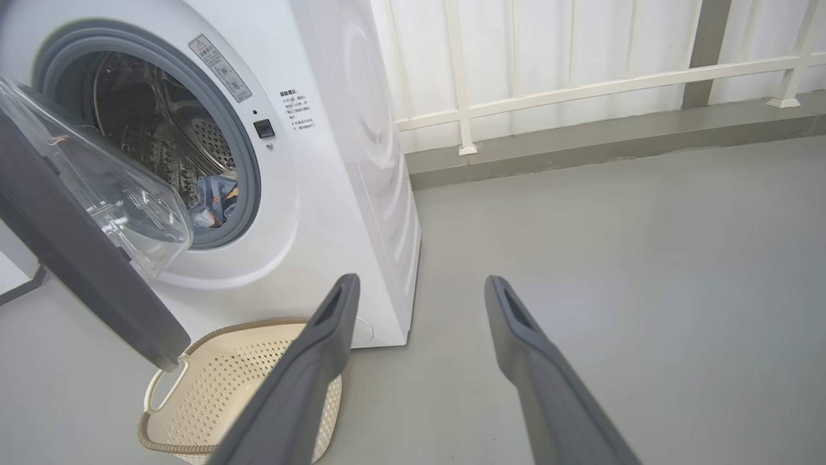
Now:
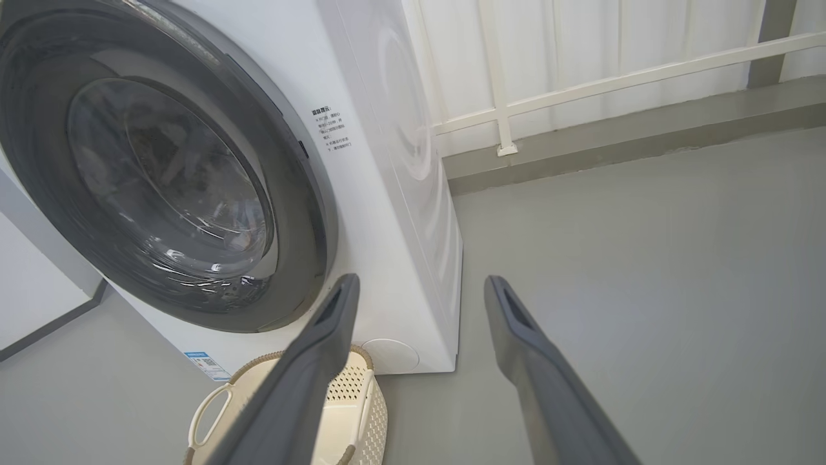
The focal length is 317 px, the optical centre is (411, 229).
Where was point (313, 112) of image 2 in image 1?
[281, 94]
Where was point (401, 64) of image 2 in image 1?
[367, 59]
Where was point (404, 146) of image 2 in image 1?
[366, 134]
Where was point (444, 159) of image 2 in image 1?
[407, 154]
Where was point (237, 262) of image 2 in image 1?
[200, 236]
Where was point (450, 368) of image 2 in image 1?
[402, 342]
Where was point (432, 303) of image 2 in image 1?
[386, 280]
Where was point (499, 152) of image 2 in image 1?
[460, 152]
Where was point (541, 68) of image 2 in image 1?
[502, 76]
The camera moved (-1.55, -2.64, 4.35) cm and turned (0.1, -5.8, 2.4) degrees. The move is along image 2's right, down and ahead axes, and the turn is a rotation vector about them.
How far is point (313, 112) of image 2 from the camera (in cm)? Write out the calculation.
In image 1: (281, 94)
Lens distortion: small
With the camera's turn undone = (281, 94) rotated by (-0.1, 5.8, -2.4) degrees = (312, 104)
Disparity in y = 104 - 112 = -8 px, too small to triangulate
Estimated depth ≈ 33.3 cm
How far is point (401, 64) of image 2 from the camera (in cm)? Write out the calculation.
In image 1: (367, 59)
Lens distortion: small
With the camera's turn undone = (367, 59) rotated by (-0.1, 5.8, -2.4) degrees = (392, 63)
Disparity in x = 392 - 401 = -9 px, too small to triangulate
Estimated depth ≈ 49.8 cm
